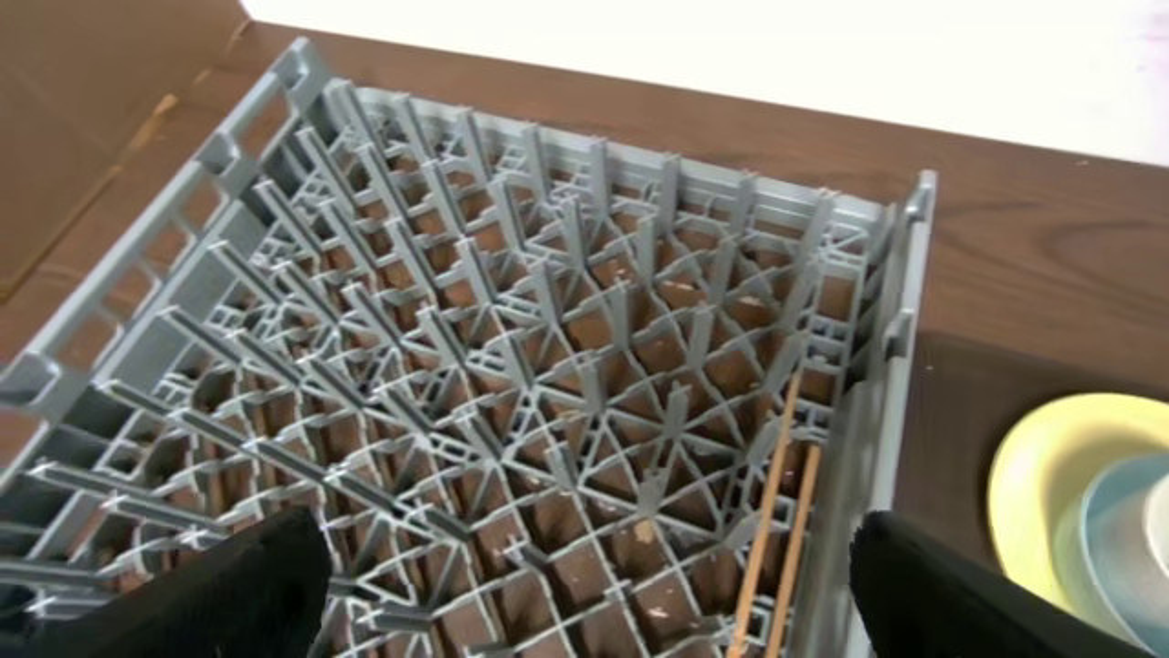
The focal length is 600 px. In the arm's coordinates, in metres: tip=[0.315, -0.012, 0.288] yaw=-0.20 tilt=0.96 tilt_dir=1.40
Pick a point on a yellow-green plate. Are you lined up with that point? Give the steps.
Yellow-green plate: pixel (1089, 430)
Spot straight below the gripper: (604, 624)
Offset right in the picture ≈ 0.312 m
Offset up in the picture ≈ 0.111 m
Picture right, in the arm's axes = (cos(yaw), sin(yaw)) = (cos(-0.20), sin(-0.20)) = (0.980, -0.199)
Picture up, in the arm's axes = (-sin(yaw), cos(yaw)) = (0.199, 0.980)
Move = offset right * picture right + offset up * picture up = 0.312 * (0.980, -0.199) + 0.111 * (0.199, 0.980) = (0.328, 0.047) m
New position = tip + move = (0.315, -0.012) + (0.328, 0.047) = (0.643, 0.035) m
Distance to move = sqrt(0.328^2 + 0.047^2) = 0.331 m
Lined up (within 0.02 m)? 0.331 >= 0.02, so no
